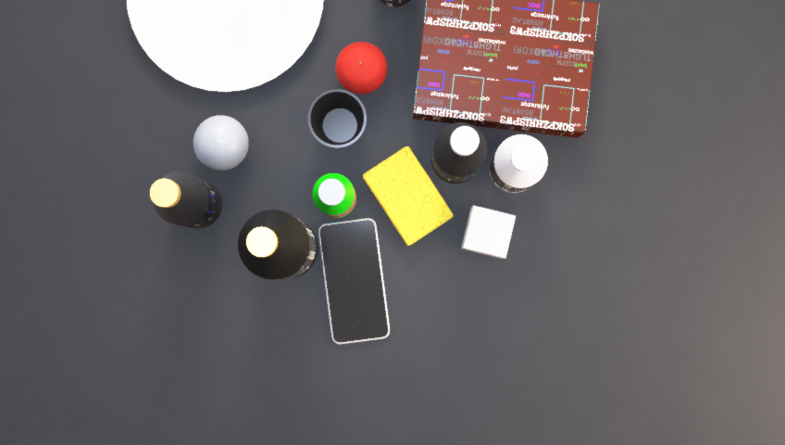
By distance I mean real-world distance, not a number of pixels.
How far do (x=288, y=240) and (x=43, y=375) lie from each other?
422mm

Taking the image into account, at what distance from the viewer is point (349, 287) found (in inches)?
62.43

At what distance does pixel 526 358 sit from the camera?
1589 millimetres

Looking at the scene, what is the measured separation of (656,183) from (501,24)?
0.276 m

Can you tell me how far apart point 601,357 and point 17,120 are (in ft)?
2.551

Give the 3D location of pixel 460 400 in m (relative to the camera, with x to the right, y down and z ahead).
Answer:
(0.083, 0.217, 1.588)

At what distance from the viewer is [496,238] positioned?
1.543 m

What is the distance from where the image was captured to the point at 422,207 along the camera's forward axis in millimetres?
1569

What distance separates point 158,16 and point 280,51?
0.518 ft

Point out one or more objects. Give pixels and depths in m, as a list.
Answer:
- ball (220, 143): 1.535 m
- bottle (517, 163): 1.455 m

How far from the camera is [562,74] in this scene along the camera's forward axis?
1542mm

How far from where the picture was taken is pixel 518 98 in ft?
5.058

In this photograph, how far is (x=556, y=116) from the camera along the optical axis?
1540 millimetres

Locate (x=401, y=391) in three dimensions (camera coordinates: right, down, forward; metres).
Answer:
(0.011, 0.207, 1.589)

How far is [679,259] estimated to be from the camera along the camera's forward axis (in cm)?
159.3
